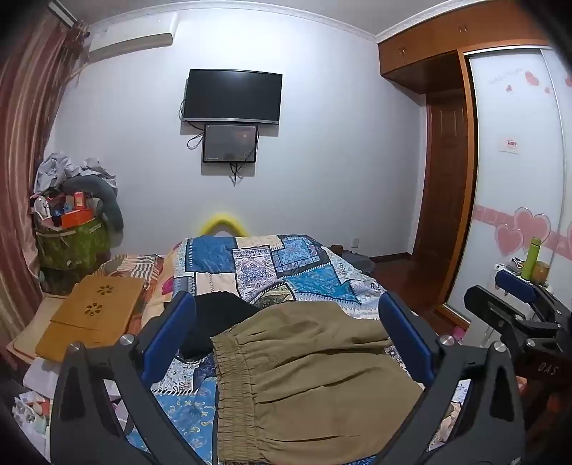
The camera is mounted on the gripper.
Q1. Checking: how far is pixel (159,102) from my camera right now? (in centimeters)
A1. 125.5 cm

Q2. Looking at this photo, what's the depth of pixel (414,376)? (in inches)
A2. 2.8 in

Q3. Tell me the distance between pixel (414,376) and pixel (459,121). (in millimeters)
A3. 2502 mm

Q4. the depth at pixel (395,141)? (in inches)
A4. 77.4 in

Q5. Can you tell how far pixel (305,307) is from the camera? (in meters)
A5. 0.545 m

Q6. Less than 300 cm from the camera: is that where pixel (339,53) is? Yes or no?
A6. yes

